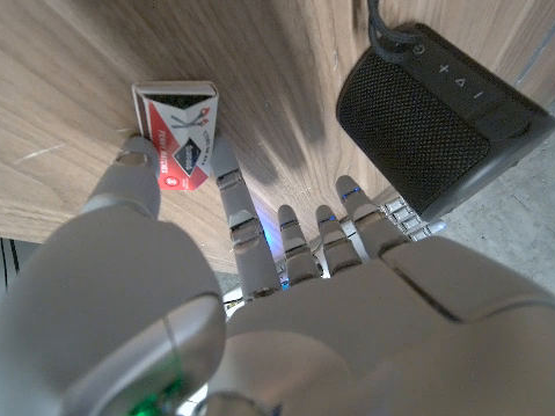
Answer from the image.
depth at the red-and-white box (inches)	4
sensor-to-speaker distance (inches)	5
